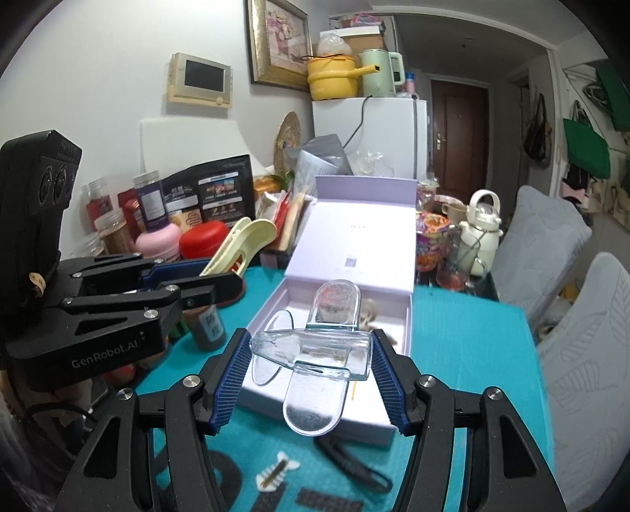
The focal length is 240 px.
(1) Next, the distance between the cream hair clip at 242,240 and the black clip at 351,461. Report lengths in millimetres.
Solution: Approximately 239 mm
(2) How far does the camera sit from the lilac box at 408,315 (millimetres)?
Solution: Approximately 344 mm
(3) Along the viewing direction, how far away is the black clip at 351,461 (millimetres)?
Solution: Approximately 192 mm
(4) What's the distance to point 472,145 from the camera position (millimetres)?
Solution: Approximately 2653 mm
